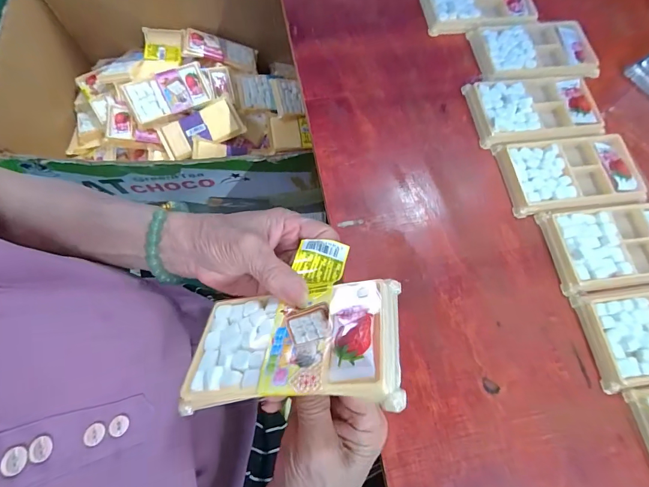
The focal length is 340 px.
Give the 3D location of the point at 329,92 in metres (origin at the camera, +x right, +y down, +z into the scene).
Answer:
(0.005, -0.162, 0.371)

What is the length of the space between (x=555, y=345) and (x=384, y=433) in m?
0.180

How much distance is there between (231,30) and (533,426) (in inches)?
30.48

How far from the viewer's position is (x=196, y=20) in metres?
0.655

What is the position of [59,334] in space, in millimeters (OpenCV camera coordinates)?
(-158, 54, 206)

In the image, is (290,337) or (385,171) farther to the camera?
(385,171)

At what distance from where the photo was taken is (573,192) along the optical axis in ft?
1.097

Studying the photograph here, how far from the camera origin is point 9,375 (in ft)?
0.589

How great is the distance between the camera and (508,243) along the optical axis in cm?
32.4

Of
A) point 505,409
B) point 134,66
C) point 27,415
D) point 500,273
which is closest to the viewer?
point 27,415

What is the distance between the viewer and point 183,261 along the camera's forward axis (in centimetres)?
26.8

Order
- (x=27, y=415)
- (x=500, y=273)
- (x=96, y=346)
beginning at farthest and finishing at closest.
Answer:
(x=500, y=273), (x=96, y=346), (x=27, y=415)

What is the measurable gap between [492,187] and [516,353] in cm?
15.8

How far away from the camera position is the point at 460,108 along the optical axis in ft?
1.241

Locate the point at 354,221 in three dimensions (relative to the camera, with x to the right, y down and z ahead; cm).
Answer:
(2.8, -2.1, 32.3)

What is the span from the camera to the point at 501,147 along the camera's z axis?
1.152 ft

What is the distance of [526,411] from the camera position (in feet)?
0.901

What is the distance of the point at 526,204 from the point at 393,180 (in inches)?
5.08

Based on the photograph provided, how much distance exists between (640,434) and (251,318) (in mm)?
317

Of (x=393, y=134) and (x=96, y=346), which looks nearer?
(x=96, y=346)

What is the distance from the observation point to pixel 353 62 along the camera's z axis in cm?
39.0

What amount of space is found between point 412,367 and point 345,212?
0.482 ft

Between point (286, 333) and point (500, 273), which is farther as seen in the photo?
point (500, 273)
